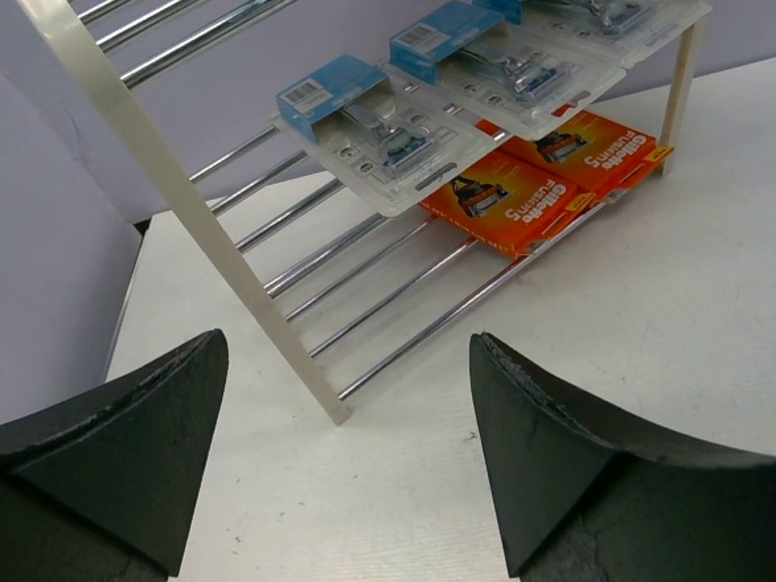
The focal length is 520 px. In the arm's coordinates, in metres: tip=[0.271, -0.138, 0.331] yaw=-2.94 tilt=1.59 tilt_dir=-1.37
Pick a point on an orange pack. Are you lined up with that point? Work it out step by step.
Orange pack: at (509, 204)
Where the gripper would land if it went straight down: (464, 571)
Gap right in the image ≈ 0.082 m
Gap up in the image ≈ 0.317 m
Image right, in the arm's axes = (cos(yaw), sin(yaw)) = (cos(-2.94), sin(-2.94)) = (-0.980, -0.200)
Image up, in the arm's axes = (-sin(yaw), cos(yaw)) = (0.200, -0.980)
Move = gap right × image right + gap up × image up = 0.082 × (-0.980, -0.200) + 0.317 × (0.200, -0.980) = (-0.017, -0.327) m
New position = tip + move = (0.271, -0.138) + (-0.017, -0.327) = (0.254, -0.465) m
Distance to move = √((-0.017)² + (-0.327)²) = 0.327 m
Lined up (within 0.02 m)? 0.327 ≥ 0.02, so no
